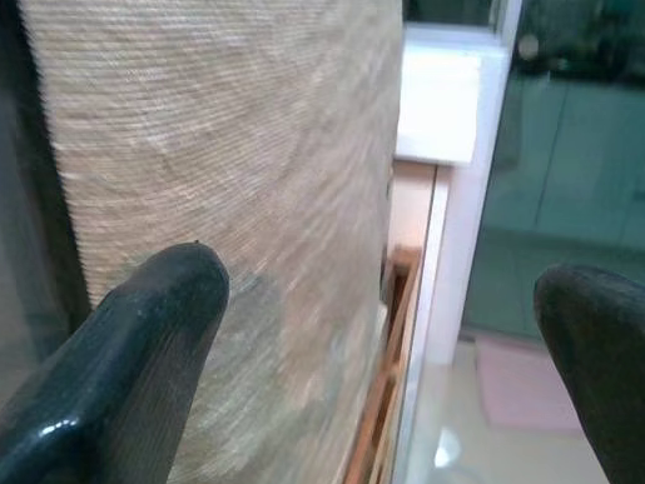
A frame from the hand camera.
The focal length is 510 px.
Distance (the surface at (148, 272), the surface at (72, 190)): 1.9 inches.
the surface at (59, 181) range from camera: 4.6 inches.
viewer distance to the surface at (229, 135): 5.9 inches.
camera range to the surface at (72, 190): 4.7 inches.
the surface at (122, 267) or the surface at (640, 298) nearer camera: The surface at (640, 298).
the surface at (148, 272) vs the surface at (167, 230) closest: The surface at (148, 272).
